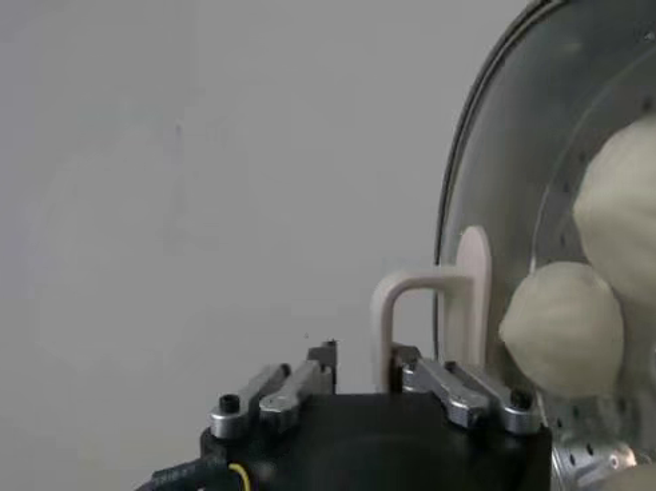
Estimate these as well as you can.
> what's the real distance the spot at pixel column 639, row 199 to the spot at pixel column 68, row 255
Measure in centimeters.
The distance is about 52.9 centimeters.
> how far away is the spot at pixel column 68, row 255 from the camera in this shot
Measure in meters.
The spot at pixel column 68, row 255 sits about 0.496 meters away.
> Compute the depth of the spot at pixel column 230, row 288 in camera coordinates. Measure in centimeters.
About 49.4 centimeters from the camera.
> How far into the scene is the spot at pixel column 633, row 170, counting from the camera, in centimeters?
15.6 centimeters, roughly.
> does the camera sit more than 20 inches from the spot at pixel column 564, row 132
no
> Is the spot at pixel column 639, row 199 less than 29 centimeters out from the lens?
yes
